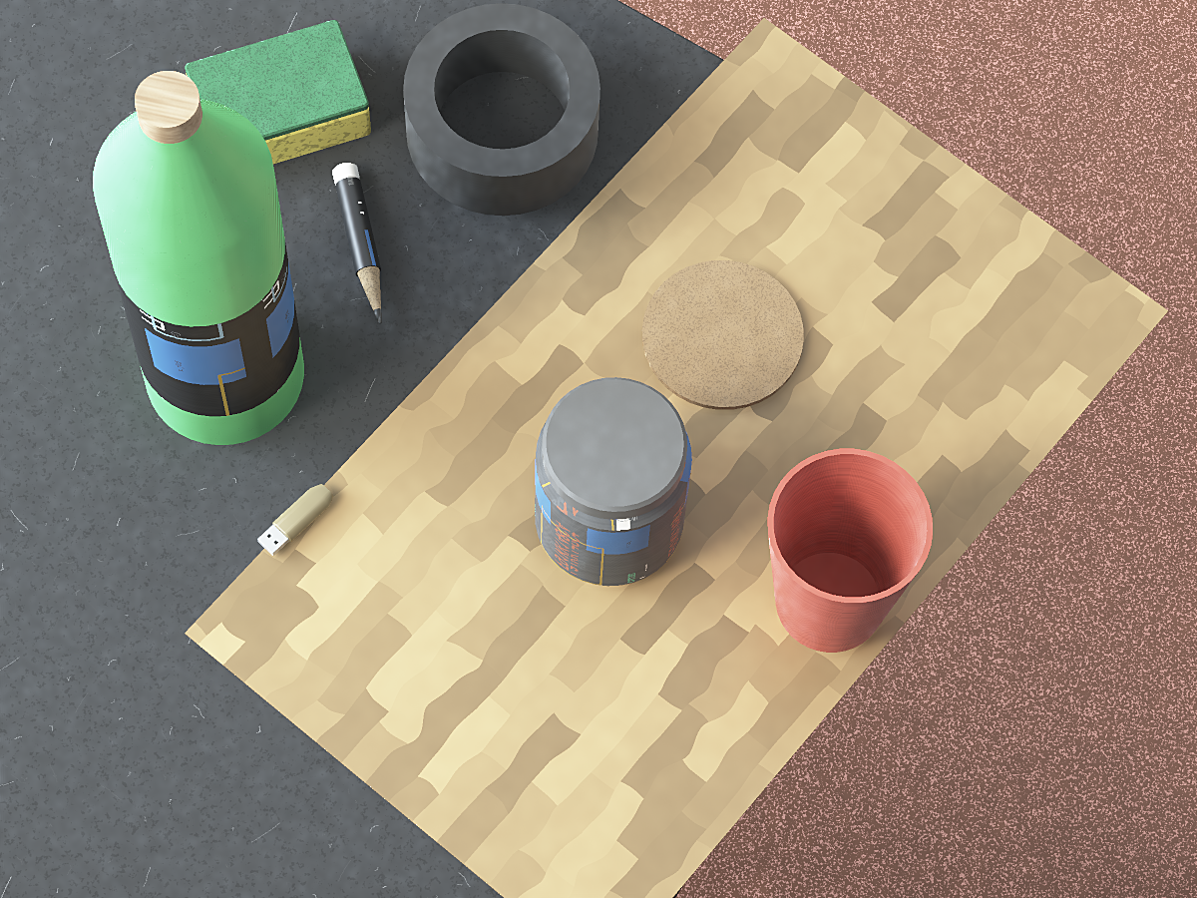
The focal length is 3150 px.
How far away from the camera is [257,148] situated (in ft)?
5.001

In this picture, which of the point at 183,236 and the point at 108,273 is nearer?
the point at 183,236

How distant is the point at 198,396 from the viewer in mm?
1667

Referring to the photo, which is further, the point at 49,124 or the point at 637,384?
the point at 49,124

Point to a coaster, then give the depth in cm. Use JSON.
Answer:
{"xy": [722, 334], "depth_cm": 175.5}

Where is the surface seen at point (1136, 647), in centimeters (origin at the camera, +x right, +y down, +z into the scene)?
(43.3, 15.9, 253.2)

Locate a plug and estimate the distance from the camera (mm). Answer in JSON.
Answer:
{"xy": [296, 519], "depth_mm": 1700}

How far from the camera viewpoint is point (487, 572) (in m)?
1.702

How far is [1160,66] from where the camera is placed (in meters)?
2.737

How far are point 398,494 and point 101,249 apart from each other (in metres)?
0.225

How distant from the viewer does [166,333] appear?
5.247ft

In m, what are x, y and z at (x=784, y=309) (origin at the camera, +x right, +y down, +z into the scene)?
(0.104, -0.078, 1.762)

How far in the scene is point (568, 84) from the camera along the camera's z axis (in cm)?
177.3

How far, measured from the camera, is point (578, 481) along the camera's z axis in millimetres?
1606

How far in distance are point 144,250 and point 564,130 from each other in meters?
0.323

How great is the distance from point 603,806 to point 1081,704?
3.085 feet

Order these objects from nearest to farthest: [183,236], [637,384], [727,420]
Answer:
[183,236]
[637,384]
[727,420]

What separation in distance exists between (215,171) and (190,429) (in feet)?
0.846

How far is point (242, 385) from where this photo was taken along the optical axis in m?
1.662
